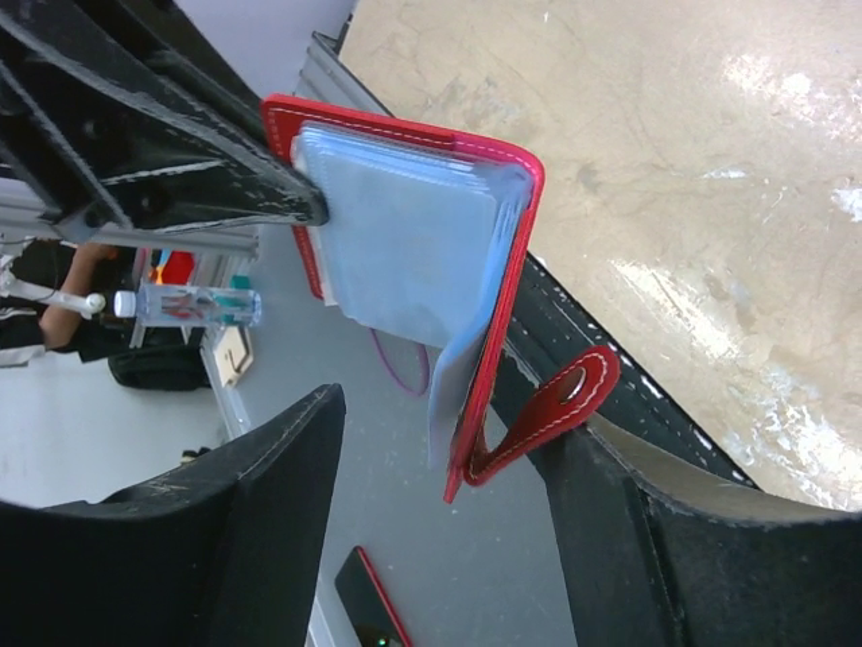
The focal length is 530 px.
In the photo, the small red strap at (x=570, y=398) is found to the right of the gripper.
